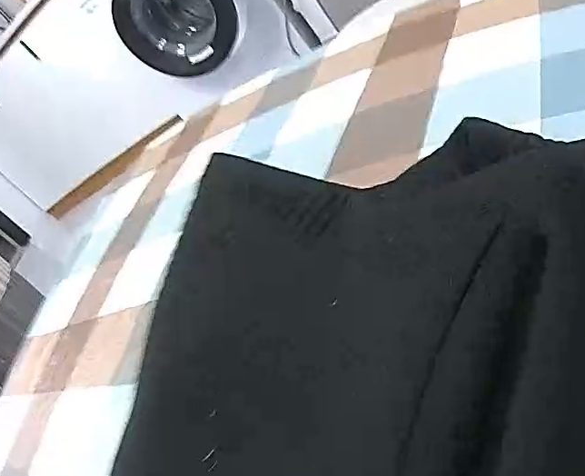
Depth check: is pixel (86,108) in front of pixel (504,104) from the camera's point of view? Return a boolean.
False

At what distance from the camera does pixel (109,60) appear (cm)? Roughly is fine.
215 cm

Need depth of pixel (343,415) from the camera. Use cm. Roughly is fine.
16 cm

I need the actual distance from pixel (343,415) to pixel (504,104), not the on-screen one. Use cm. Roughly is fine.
17 cm

